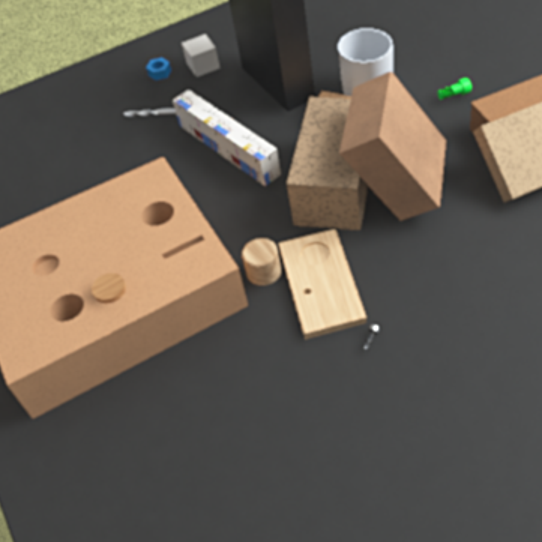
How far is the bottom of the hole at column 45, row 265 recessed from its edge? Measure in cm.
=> 0.8 cm
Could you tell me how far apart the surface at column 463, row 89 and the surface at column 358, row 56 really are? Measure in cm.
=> 13.6 cm
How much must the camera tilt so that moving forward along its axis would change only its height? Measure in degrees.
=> 38°
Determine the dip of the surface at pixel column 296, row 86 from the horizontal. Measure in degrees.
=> 90°
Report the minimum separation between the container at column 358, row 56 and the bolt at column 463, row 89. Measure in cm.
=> 5.7 cm
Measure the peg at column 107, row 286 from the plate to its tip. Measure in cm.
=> 0.7 cm
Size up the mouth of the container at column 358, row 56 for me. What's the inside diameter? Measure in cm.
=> 6.1 cm
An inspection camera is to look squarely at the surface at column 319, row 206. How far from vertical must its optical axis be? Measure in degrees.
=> 90°
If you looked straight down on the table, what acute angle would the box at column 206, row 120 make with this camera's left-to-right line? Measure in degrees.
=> 47°
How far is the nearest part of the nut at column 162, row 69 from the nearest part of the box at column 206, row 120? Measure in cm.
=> 8.9 cm
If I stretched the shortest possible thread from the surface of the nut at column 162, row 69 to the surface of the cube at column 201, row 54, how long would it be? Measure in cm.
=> 2.3 cm
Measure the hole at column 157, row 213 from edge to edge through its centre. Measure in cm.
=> 3.3 cm
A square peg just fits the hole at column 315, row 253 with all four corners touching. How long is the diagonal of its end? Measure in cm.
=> 3.0 cm
